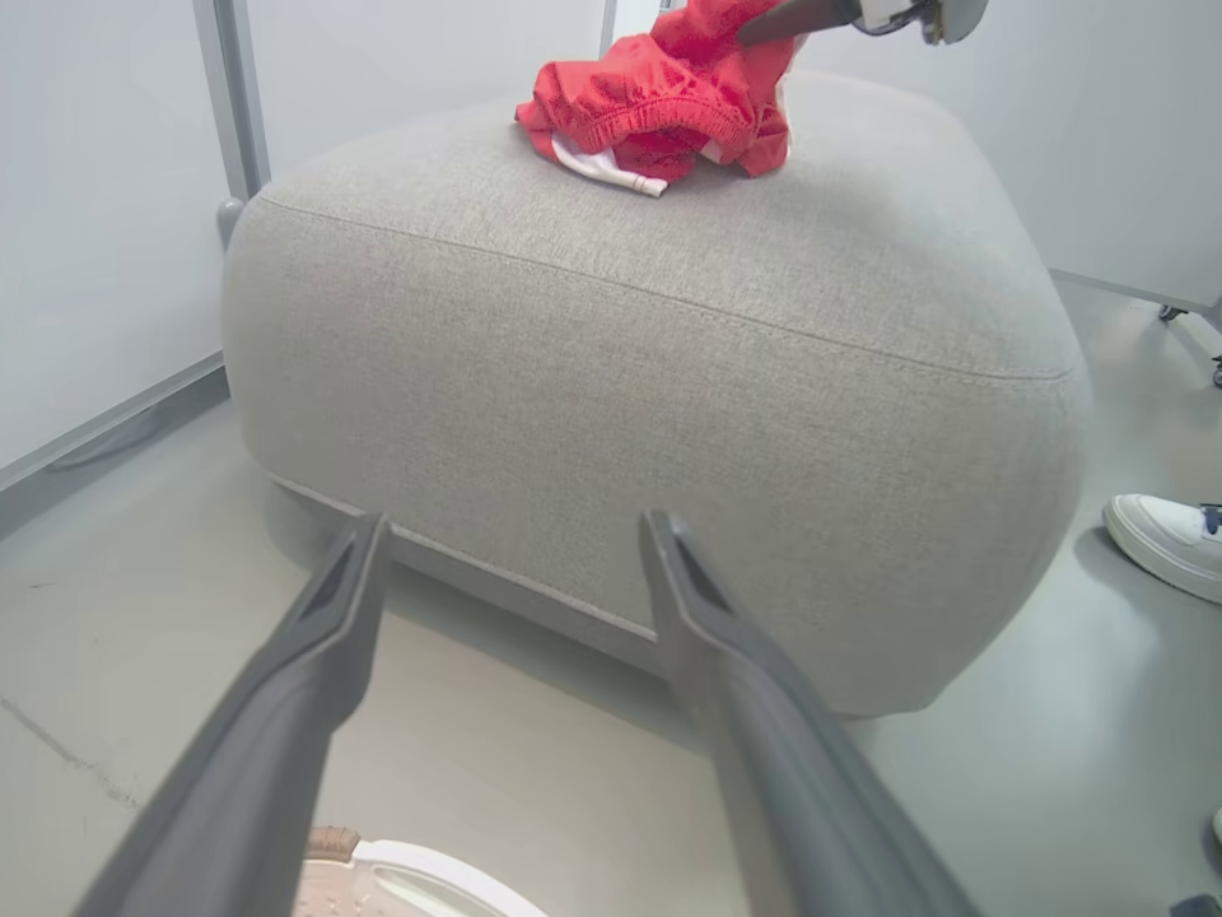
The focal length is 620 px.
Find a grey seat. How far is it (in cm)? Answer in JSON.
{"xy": [666, 383], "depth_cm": 32.0}
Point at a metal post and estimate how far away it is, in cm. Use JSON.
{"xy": [233, 102], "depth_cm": 65.8}
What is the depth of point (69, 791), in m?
0.425
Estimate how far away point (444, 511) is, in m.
0.436
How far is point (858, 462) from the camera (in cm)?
29.6
